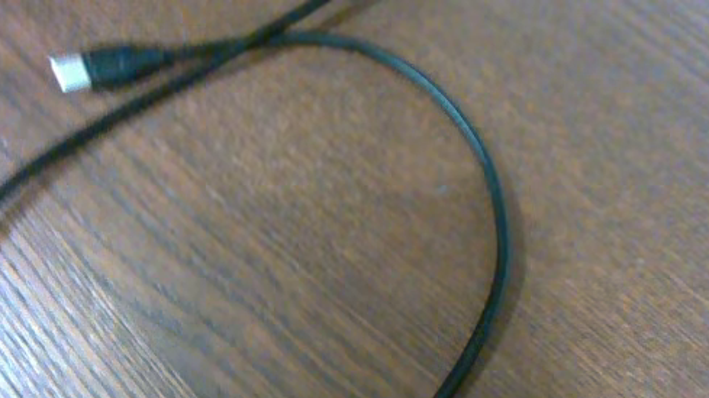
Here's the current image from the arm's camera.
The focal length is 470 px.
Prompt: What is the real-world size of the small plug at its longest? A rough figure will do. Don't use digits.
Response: three centimetres

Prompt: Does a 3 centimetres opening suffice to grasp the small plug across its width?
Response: yes

